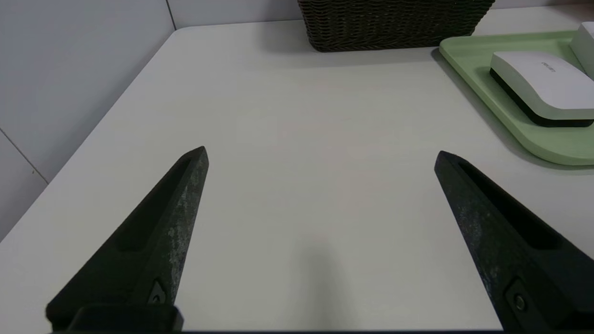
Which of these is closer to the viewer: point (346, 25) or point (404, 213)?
The nearer to the camera, of point (346, 25) and point (404, 213), is point (404, 213).
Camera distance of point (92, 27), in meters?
Point (92, 27) has a depth from the camera of 0.36 m.
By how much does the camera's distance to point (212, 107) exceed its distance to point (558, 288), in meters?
Compared with point (558, 288), point (212, 107) is farther from the lens by 0.29 m.
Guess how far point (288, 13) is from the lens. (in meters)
Point (288, 13) appears at a camera distance of 0.57 m.
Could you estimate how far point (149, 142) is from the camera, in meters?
The camera sees point (149, 142) at a depth of 0.31 m.
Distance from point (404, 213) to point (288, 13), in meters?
A straight line from point (288, 13) to point (404, 213) would be 0.48 m long.
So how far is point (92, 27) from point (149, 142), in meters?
The straight-line distance between point (92, 27) and point (149, 142) is 0.17 m.
